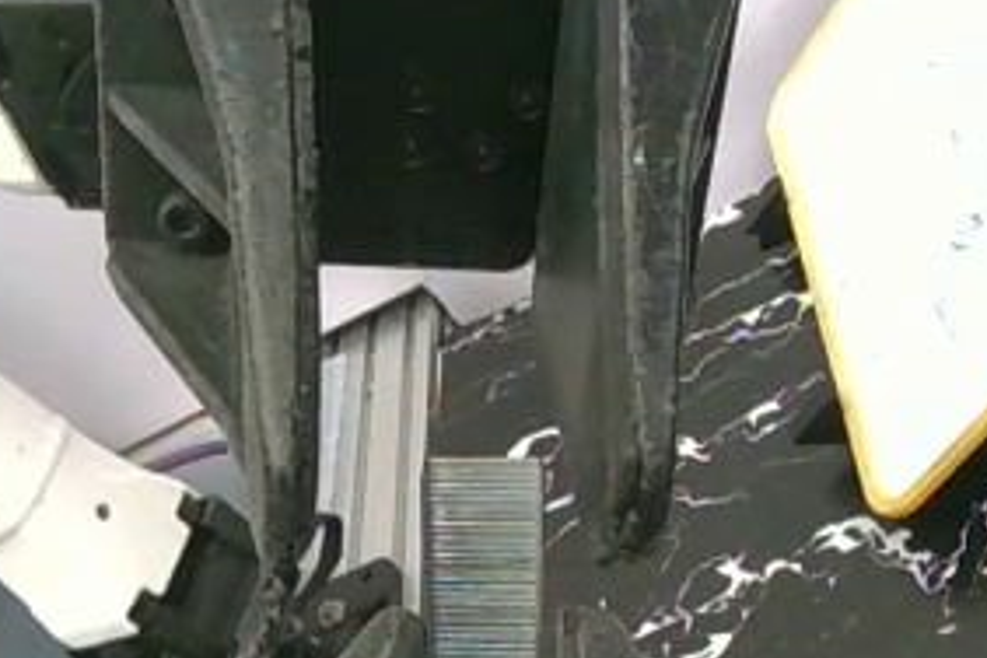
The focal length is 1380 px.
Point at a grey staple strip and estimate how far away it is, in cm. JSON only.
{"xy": [481, 502], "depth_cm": 15.2}
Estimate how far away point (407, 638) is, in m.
0.131
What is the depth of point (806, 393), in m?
0.626
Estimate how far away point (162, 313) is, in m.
0.174
